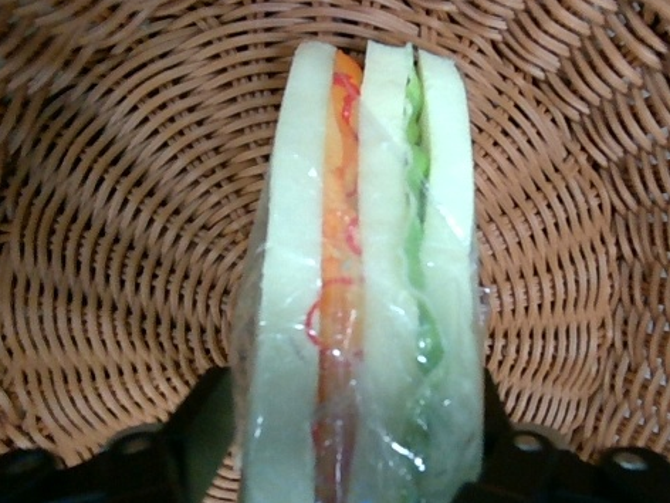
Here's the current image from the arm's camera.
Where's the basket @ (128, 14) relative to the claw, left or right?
left
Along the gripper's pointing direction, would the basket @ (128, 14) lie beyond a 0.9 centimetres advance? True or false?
true
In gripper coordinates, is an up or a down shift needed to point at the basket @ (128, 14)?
up
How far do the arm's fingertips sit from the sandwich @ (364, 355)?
4.9 centimetres
